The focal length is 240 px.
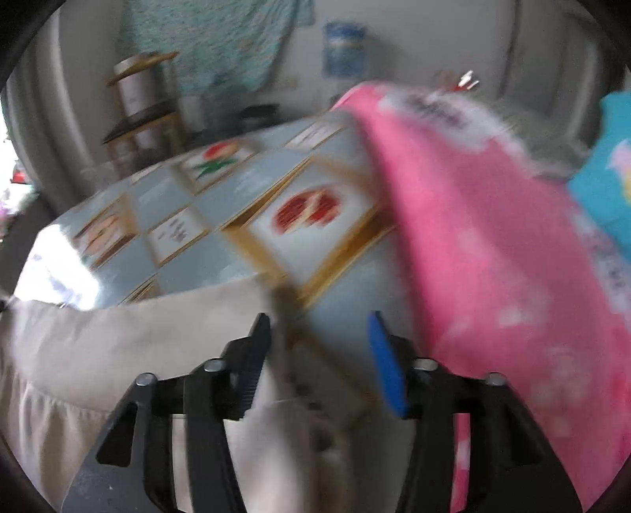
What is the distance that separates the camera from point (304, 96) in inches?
54.40

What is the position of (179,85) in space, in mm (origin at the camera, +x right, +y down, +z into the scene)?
(-971, -1176, 1122)

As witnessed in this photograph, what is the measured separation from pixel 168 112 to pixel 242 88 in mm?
654

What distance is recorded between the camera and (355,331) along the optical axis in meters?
0.142

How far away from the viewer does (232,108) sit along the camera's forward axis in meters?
1.275

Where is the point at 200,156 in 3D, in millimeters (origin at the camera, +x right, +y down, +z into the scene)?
(-190, -160, 324)

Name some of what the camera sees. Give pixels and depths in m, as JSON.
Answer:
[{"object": "pink garment", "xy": [493, 257], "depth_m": 0.160}]

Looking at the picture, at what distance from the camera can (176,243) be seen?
219 millimetres

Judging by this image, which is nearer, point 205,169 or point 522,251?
point 522,251

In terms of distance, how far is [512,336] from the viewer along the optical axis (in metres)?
0.123

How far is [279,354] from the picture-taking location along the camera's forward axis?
0.398 ft

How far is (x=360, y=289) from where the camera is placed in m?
0.158

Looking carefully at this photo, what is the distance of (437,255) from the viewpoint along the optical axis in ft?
0.580

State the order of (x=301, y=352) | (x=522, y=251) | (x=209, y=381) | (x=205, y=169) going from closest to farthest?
(x=209, y=381) < (x=301, y=352) < (x=522, y=251) < (x=205, y=169)

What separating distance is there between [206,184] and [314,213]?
171 millimetres

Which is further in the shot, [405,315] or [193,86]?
[193,86]

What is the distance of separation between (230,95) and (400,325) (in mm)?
1649

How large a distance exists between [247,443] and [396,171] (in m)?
0.267
